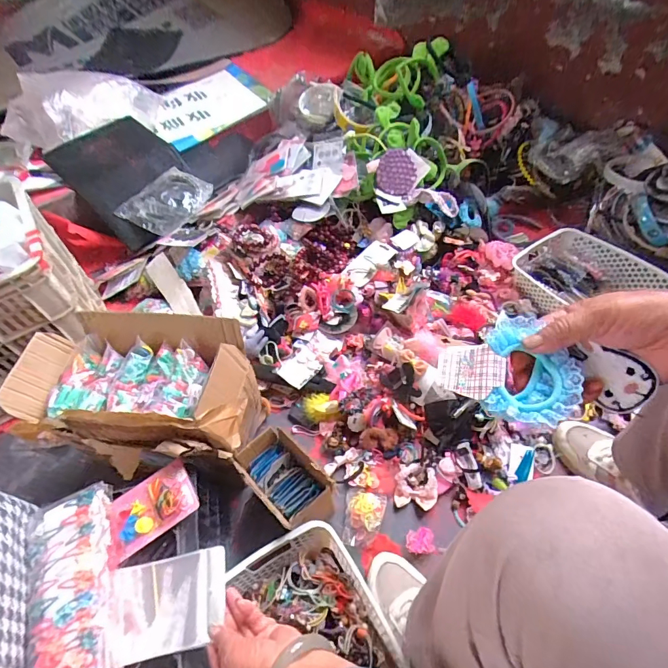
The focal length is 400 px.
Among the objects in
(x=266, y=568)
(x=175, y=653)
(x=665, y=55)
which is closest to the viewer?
(x=175, y=653)

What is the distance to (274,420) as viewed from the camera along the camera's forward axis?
0.806 m

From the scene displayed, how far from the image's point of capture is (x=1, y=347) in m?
0.756

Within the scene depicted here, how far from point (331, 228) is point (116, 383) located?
597 mm

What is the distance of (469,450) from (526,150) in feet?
2.826

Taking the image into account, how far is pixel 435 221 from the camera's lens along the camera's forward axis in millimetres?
1007

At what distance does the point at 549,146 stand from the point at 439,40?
401 mm

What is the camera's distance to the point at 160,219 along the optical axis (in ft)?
3.526

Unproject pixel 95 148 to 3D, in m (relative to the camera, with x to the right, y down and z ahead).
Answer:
(-0.693, -0.539, 1.172)

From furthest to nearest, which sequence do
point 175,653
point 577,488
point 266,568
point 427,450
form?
1. point 427,450
2. point 266,568
3. point 175,653
4. point 577,488

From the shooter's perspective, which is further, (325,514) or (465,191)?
(465,191)

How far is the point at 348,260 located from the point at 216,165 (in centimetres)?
55.5

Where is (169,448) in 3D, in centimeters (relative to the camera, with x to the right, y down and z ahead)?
(-21.7, 15.1, 53.2)

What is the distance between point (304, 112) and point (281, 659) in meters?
1.313

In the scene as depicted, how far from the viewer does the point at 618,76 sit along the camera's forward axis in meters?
1.087

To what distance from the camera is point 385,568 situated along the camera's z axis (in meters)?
0.601

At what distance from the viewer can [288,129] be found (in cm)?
124.6

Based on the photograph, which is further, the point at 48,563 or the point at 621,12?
the point at 621,12

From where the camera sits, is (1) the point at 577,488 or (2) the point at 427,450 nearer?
(1) the point at 577,488

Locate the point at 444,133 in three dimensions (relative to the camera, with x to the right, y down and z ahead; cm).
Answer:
(30.7, -55.8, 112.2)

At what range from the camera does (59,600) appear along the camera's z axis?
42.5 cm

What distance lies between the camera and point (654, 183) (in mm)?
827

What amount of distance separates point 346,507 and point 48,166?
1196mm
